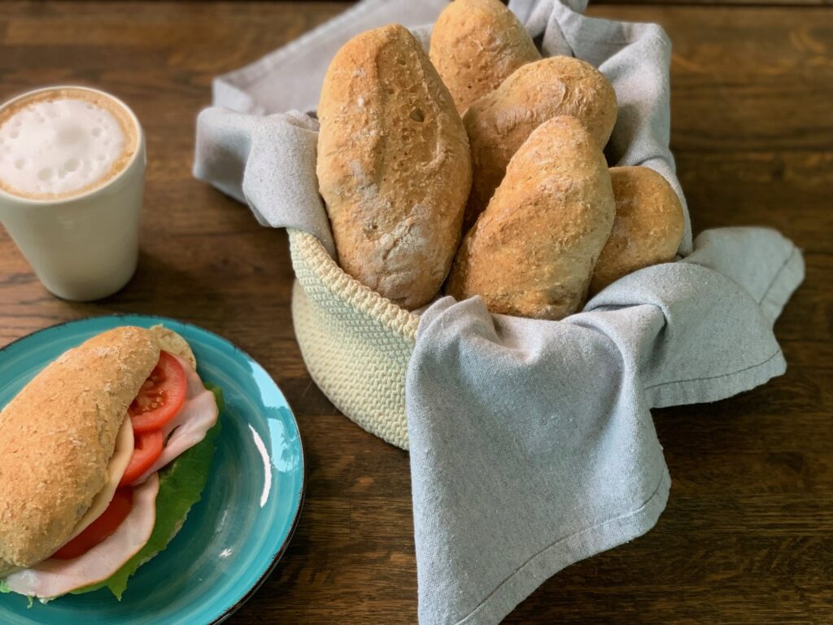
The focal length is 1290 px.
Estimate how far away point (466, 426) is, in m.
0.62
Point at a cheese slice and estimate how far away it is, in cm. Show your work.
Position in the image: (111, 478)
Opposite edges: (62, 546), (132, 424)
Size in the image = sqrt((132 - 62)^2 + (546 - 424)^2) = 141 px
True size ≈ 6.8 cm
Distance from the camera = focal length * true size / size in the image = 1290 * 6.8 / 141 = 62.2 cm
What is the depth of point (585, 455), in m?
0.63
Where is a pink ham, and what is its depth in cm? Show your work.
Position in the image: (96, 557)
Opposite edges: (28, 595), (154, 512)
Size in the image = sqrt((154 - 28)^2 + (595 - 512)^2) = 151 px
True size ≈ 7.2 cm
Distance from the camera = focal length * true size / size in the image = 1290 * 7.2 / 151 = 61.5 cm
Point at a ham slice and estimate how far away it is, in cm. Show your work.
Position in the image: (186, 421)
Opposite edges: (140, 482), (202, 381)
Size in the image = sqrt((202 - 140)^2 + (482 - 381)^2) = 119 px
True size ≈ 6.1 cm
Distance from the camera = focal length * true size / size in the image = 1290 * 6.1 / 119 = 66.1 cm
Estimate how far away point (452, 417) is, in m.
0.62
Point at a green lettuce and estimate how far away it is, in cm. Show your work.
Position in the image: (168, 504)
Opposite edges: (110, 590), (221, 391)
Size in the image = sqrt((221 - 110)^2 + (590 - 391)^2) = 228 px
True size ≈ 11.4 cm
Distance from the camera = focal length * true size / size in the image = 1290 * 11.4 / 228 = 64.5 cm
